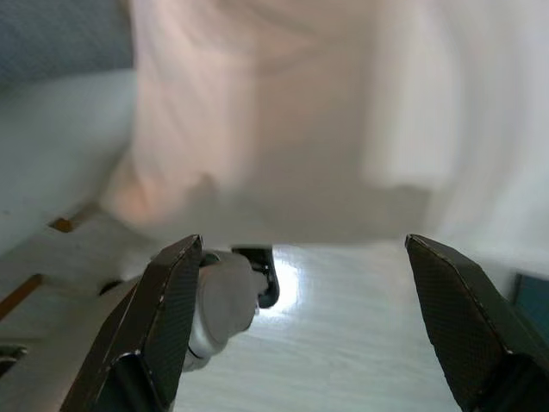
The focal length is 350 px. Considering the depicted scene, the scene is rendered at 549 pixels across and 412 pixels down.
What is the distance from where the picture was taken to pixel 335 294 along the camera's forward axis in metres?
0.630

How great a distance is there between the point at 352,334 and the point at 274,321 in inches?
5.82

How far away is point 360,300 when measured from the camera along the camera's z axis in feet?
2.034

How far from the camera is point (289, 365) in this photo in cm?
67.9

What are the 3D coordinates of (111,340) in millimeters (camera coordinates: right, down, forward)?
(-33, 27, 70)

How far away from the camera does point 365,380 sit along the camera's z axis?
66.8 cm

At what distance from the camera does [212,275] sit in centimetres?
29.4

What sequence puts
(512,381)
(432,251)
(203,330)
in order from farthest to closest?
(203,330) > (432,251) > (512,381)

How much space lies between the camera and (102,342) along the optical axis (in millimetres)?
70

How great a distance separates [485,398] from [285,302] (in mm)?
584

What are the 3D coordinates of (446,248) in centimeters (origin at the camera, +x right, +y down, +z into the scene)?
(4.8, 1.2, 9.7)

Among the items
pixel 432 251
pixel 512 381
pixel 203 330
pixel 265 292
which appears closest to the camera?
pixel 512 381

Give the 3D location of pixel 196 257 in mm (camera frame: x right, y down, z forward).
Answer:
(-22, 14, 98)

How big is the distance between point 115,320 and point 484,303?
7.9 centimetres

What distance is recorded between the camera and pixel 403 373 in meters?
0.652

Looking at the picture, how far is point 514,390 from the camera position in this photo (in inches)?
2.69

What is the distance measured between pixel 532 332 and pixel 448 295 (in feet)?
0.060

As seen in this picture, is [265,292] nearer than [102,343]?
No

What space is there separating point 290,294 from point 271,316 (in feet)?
0.219

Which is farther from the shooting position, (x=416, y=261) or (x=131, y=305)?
(x=416, y=261)

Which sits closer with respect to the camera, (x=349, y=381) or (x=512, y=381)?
(x=512, y=381)

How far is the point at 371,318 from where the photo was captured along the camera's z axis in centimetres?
63.0
